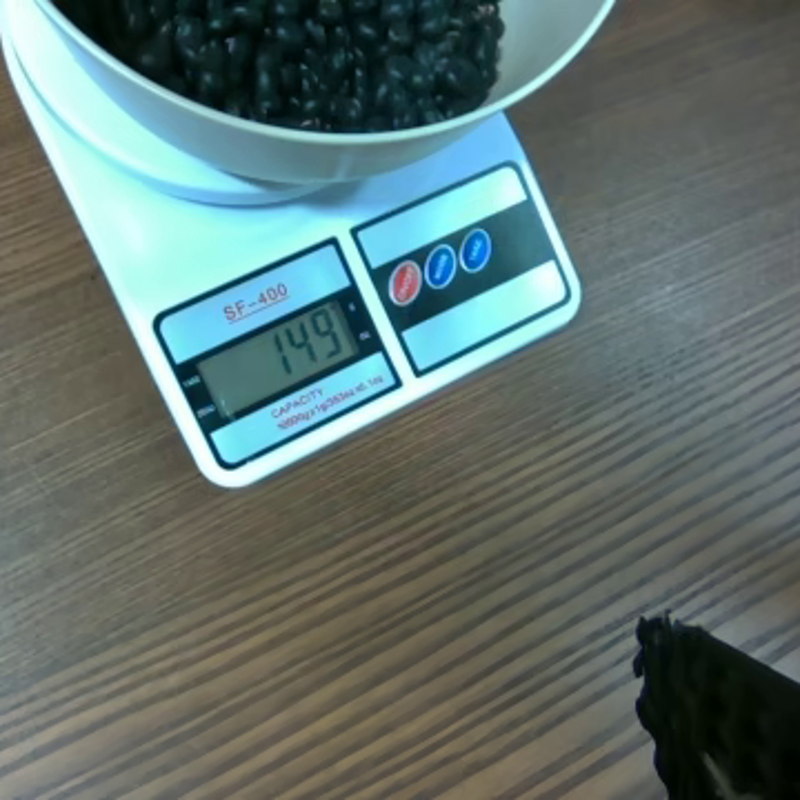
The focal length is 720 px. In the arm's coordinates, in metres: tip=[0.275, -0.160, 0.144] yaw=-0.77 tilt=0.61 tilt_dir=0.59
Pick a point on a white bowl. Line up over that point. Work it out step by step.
White bowl: pixel (258, 152)
Where the gripper would land: (254, 560)
Gap right in the picture ≈ -0.006 m
Gap up in the picture ≈ 0.104 m
Picture right, in the arm's axes = (cos(yaw), sin(yaw)) = (cos(-0.77), sin(-0.77)) = (0.718, -0.696)
Picture up, in the arm's axes = (-sin(yaw), cos(yaw)) = (0.696, 0.718)
Move = gap right × picture right + gap up × picture up = -0.006 × (0.718, -0.696) + 0.104 × (0.696, 0.718) = (0.068, 0.079) m
Goal = tip + move = (0.275, -0.160) + (0.068, 0.079) = (0.343, -0.081) m
Length of the move = √(0.068² + 0.079²) = 0.104 m
Lined up before the move (within 0.02 m)? 0.104 ≥ 0.02, so no
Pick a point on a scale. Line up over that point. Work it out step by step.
Scale: pixel (323, 298)
Where the gripper would land: (254, 560)
Gap right in the picture ≈ 0.020 m
Gap up in the picture ≈ 0.088 m
Picture right, in the arm's axes = (cos(yaw), sin(yaw)) = (cos(-0.77), sin(-0.77)) = (0.718, -0.696)
Picture up, in the arm's axes = (-sin(yaw), cos(yaw)) = (0.696, 0.718)
Move = gap right × picture right + gap up × picture up = 0.020 × (0.718, -0.696) + 0.088 × (0.696, 0.718) = (0.076, 0.049) m
Goal = tip + move = (0.275, -0.160) + (0.076, 0.049) = (0.351, -0.111) m
Length of the move = √(0.076² + 0.049²) = 0.090 m
Lined up before the move (within 0.02 m)? 0.090 ≥ 0.02, so no
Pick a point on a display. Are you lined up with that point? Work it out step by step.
Display: pixel (303, 345)
Where the gripper would land: (254, 560)
Gap right in the picture ≈ 0.014 m
Gap up in the picture ≈ 0.072 m
Picture right, in the arm's axes = (cos(yaw), sin(yaw)) = (cos(-0.77), sin(-0.77)) = (0.718, -0.696)
Picture up, in the arm's axes = (-sin(yaw), cos(yaw)) = (0.696, 0.718)
Move = gap right × picture right + gap up × picture up = 0.014 × (0.718, -0.696) + 0.072 × (0.696, 0.718) = (0.060, 0.042) m
Goal = tip + move = (0.275, -0.160) + (0.060, 0.042) = (0.335, -0.118) m
Length of the move = √(0.060² + 0.042²) = 0.073 m
Lined up (within 0.02 m)? 0.073 ≥ 0.02, so no
